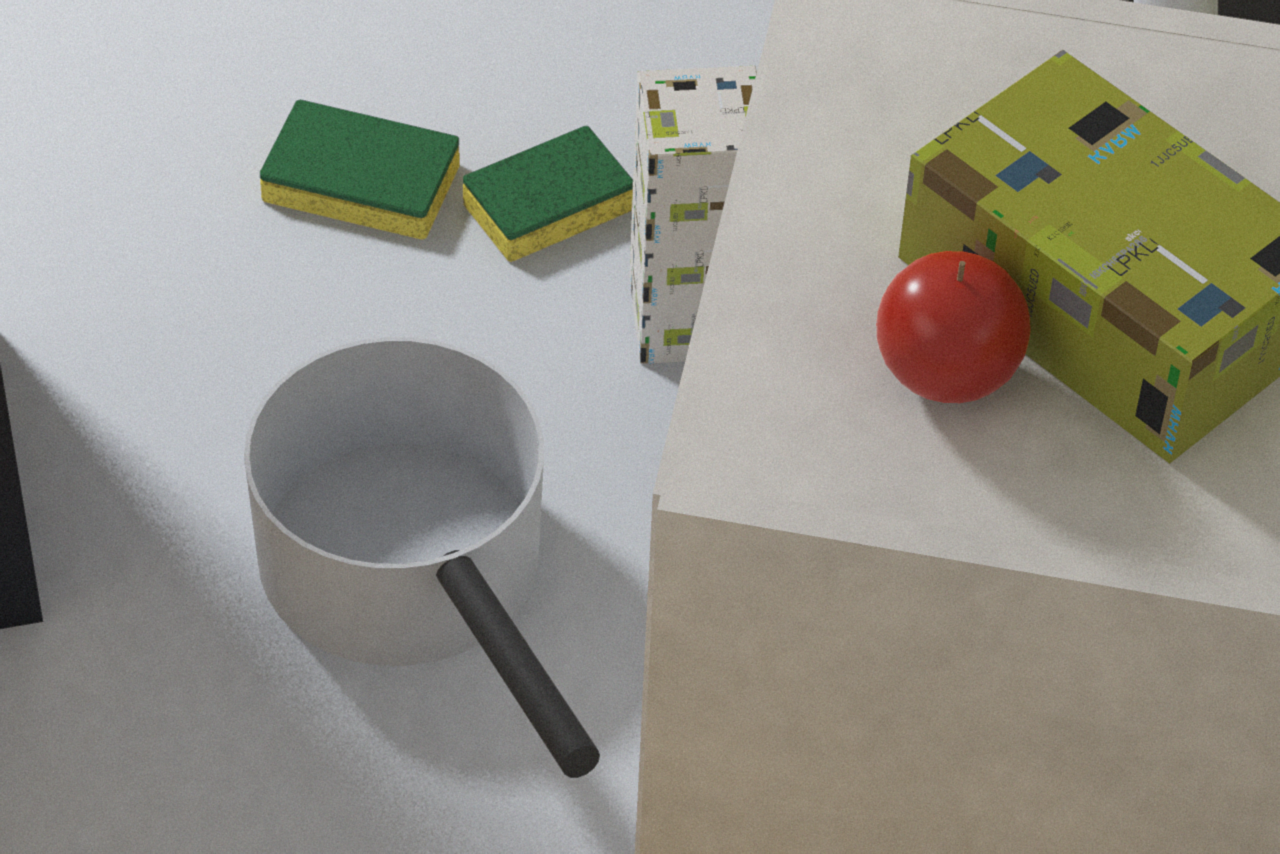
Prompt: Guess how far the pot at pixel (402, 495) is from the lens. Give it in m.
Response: Seen from the camera, the pot at pixel (402, 495) lies at a depth of 2.12 meters.

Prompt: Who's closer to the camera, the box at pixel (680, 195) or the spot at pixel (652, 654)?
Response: Between the box at pixel (680, 195) and the spot at pixel (652, 654), the lens is nearest to the spot at pixel (652, 654).

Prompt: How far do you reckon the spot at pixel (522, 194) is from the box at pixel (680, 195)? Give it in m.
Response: The actual distance between the spot at pixel (522, 194) and the box at pixel (680, 195) is close to 0.19 meters.

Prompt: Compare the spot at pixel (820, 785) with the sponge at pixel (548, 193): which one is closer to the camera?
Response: Of the sponge at pixel (548, 193) and the spot at pixel (820, 785), the one nearer the lens is the spot at pixel (820, 785).

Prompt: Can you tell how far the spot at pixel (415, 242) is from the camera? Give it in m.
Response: Along the camera's viewing axis, the spot at pixel (415, 242) is 2.26 meters out.

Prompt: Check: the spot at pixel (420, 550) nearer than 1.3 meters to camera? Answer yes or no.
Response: No.

